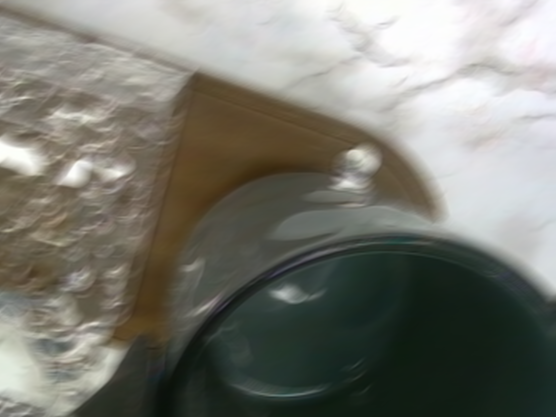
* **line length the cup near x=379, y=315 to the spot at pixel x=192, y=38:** 11.3 centimeters.
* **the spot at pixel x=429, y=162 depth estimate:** 22.7 centimeters.
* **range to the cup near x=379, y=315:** 19.9 centimeters.
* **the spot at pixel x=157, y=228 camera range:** 19.7 centimeters.
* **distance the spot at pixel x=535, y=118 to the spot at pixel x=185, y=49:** 12.6 centimeters.
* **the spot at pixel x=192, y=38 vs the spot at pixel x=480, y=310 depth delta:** 5.8 centimeters.
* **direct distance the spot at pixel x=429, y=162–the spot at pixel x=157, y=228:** 10.2 centimeters.
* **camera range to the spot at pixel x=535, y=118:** 22.6 centimeters.
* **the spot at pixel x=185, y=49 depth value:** 20.9 centimeters.
